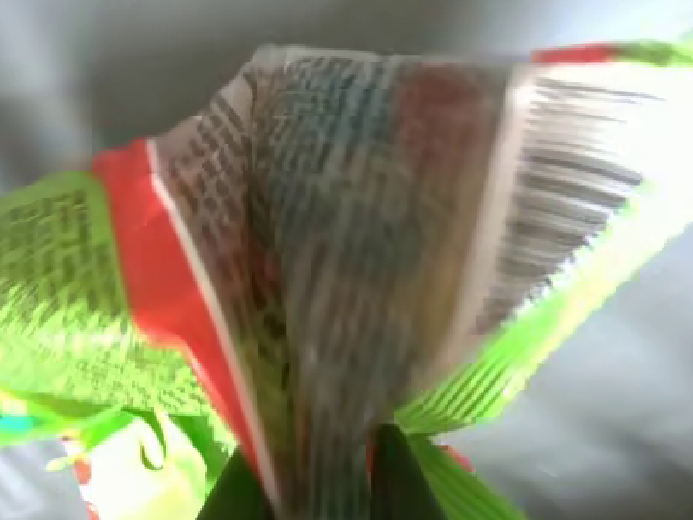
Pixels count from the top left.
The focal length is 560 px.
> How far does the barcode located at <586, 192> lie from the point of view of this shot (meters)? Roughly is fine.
~0.09 meters.
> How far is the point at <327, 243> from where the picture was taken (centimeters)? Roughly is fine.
~8 centimeters.
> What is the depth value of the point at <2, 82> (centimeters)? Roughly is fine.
~12 centimeters.
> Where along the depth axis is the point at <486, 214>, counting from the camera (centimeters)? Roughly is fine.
~9 centimeters.
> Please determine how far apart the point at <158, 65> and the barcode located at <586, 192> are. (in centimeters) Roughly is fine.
~9 centimeters.
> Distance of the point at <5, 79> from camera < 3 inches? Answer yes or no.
No.
